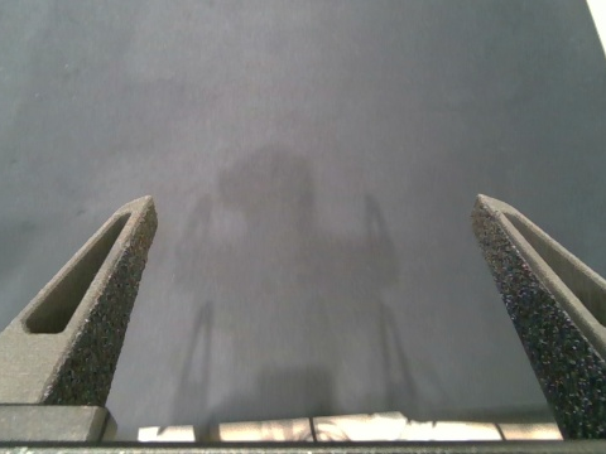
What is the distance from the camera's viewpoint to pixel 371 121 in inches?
11.23

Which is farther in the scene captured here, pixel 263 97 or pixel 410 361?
pixel 263 97

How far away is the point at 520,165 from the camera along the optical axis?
28.6cm

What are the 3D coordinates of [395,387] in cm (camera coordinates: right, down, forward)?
(5.2, 9.0, 23.3)

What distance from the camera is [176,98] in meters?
0.276

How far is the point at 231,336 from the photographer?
9.14 inches

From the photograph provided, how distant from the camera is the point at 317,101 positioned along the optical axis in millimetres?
286

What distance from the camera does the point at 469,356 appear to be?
24.3 centimetres

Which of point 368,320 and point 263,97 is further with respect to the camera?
point 263,97

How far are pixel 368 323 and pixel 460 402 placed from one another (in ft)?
0.216

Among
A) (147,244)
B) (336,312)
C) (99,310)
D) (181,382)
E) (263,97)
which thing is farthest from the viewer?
(263,97)

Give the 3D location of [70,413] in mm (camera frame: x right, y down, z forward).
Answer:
(-36, 29, 61)

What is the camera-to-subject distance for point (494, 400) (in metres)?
0.236

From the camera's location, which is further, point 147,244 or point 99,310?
point 147,244

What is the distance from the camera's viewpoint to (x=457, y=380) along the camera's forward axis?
238 millimetres

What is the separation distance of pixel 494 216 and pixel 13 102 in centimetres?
30.0

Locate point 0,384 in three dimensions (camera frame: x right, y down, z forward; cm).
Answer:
(-5.0, 2.6, 6.4)

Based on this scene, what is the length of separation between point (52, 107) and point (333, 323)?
0.233 m

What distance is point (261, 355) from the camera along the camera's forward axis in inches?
9.08

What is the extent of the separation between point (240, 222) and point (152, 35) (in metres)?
0.158

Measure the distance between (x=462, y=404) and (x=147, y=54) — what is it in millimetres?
303

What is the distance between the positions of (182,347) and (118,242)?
0.145m

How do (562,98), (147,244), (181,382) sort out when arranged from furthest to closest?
(562,98)
(181,382)
(147,244)
